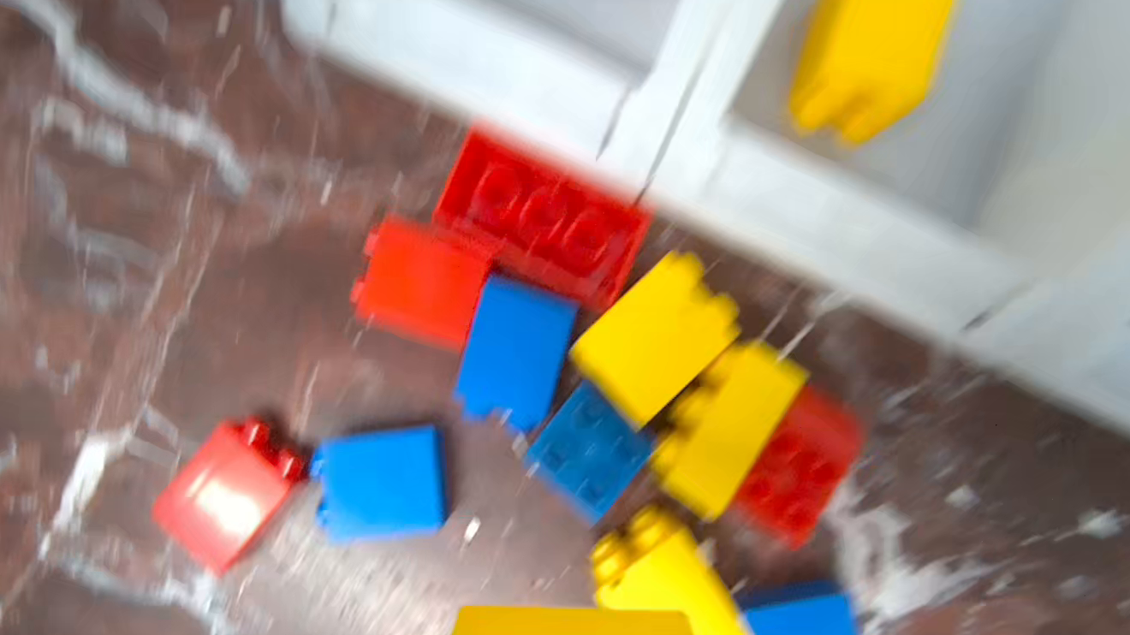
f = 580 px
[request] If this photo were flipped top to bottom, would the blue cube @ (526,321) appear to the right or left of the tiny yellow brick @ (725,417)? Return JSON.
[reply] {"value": "left"}
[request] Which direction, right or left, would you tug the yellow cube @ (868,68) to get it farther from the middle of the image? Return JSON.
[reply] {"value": "right"}
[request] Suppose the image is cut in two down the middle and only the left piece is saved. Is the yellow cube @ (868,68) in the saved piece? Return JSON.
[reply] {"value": "no"}
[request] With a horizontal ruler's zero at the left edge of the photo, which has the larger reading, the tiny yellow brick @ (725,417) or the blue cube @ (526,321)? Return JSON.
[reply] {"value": "the tiny yellow brick"}
